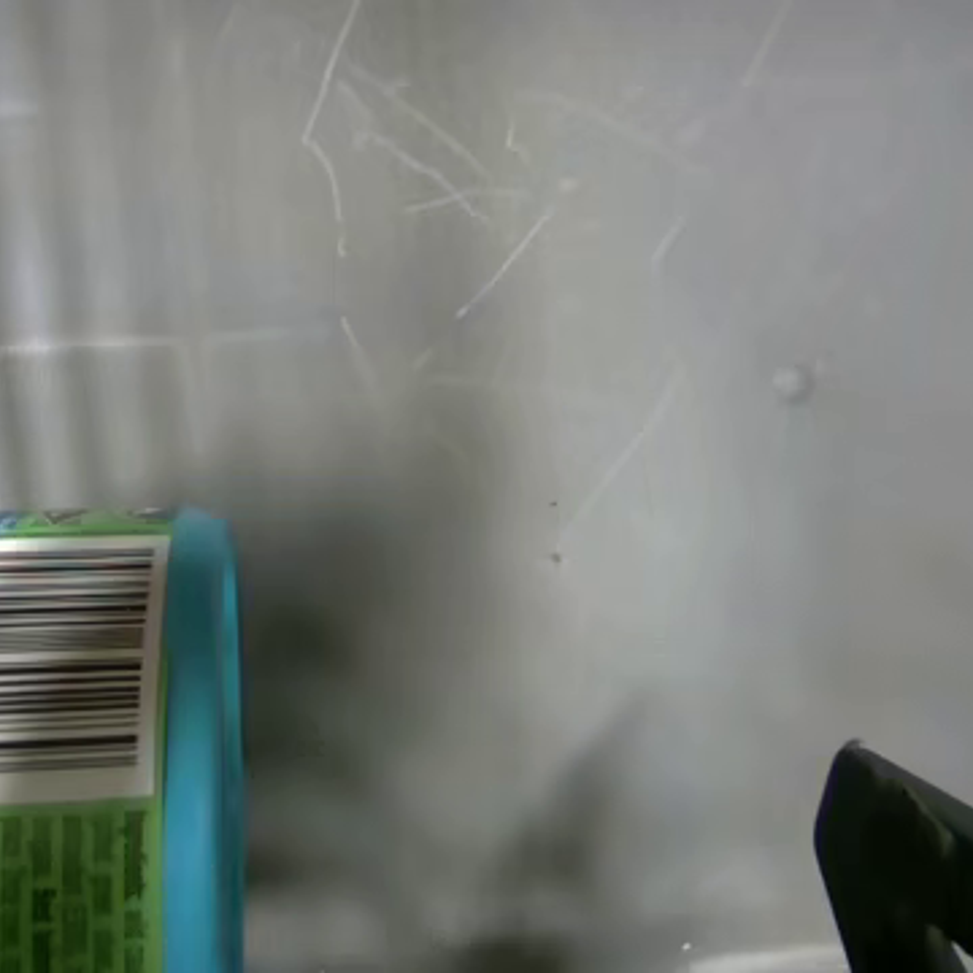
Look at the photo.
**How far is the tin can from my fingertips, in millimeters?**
39 mm

